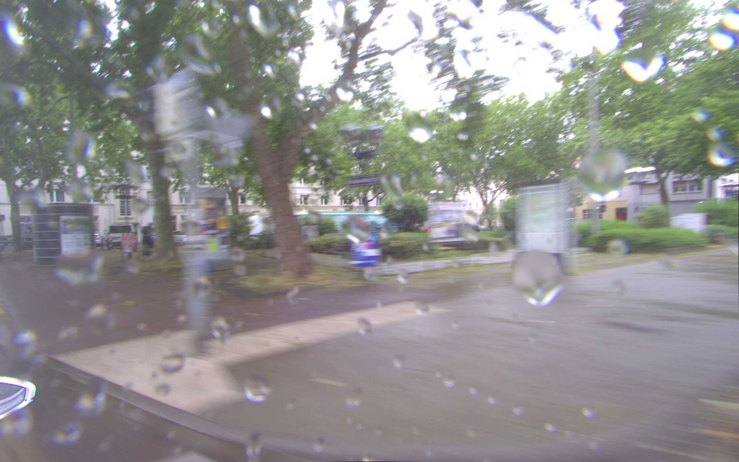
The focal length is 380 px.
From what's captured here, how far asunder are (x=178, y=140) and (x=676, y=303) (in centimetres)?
819

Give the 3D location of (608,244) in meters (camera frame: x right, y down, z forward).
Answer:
(10.22, 0.27, 16.18)

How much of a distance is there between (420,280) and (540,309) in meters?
3.73

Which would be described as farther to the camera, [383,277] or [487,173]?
[487,173]

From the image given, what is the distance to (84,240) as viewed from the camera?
57.3 ft

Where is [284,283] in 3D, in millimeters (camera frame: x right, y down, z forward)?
(-2190, 1106, 9636)

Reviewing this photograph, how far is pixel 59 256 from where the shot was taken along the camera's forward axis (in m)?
16.8

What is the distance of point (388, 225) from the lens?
108 ft

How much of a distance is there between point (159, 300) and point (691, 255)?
1856 centimetres

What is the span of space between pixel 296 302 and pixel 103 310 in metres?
3.61

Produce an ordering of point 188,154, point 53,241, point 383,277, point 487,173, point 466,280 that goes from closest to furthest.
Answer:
point 188,154
point 466,280
point 383,277
point 53,241
point 487,173

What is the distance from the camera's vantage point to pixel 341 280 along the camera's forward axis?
9852 millimetres

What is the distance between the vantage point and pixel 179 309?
7.22 metres

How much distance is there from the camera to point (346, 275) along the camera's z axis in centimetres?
1053

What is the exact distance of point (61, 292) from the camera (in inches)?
369

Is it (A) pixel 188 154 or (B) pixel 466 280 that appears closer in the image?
(A) pixel 188 154

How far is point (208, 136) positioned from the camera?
4.85 meters

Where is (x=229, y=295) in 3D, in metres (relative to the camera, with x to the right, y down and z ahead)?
(-3.22, 1.27, 8.69)

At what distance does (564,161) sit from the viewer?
52.4 m

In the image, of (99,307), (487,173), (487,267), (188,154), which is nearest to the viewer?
(188,154)

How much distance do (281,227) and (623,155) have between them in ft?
132

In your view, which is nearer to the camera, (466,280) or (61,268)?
(466,280)

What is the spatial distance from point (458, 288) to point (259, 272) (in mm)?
6607
